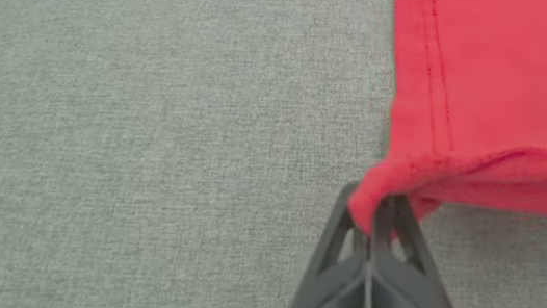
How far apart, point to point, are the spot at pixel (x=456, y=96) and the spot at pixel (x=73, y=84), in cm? ~14.4 centimetres
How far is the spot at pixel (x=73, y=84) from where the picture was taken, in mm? It's about 210 millimetres away.
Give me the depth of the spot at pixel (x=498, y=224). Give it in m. About 0.148 metres from the camera.
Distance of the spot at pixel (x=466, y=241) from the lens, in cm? Roughly 14.7 centimetres.
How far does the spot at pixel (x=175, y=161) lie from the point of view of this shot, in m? 0.179 metres or so.
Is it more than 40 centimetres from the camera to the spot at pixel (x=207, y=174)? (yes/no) No.
